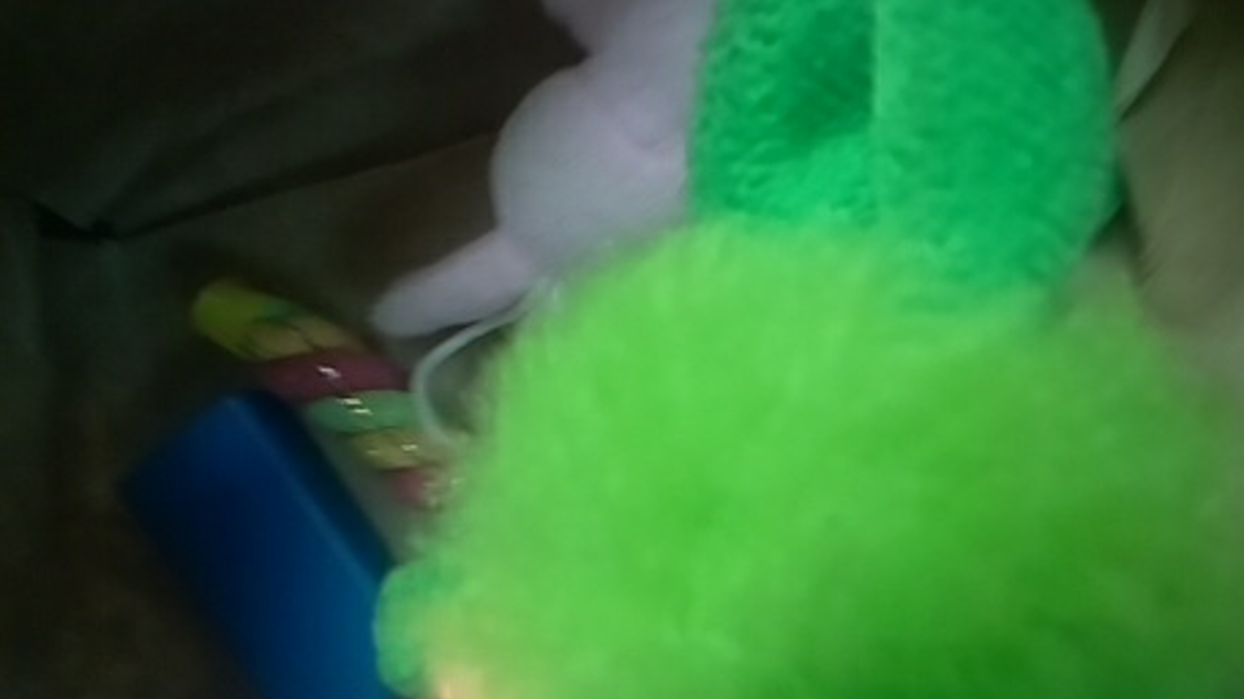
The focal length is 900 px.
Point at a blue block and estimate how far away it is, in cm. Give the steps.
Location: (260, 528)
Edges: (211, 618), (358, 514)
Apparent size = √((358 − 211)² + (618 − 514)²) = 180 px
True size ≈ 3.2 cm
Distance from the camera = focal length × true size ÷ apparent size = 900 × 3.2 ÷ 180 = 16.0 cm
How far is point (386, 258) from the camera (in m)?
0.166
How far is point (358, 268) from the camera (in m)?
0.166
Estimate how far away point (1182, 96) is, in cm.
16.1
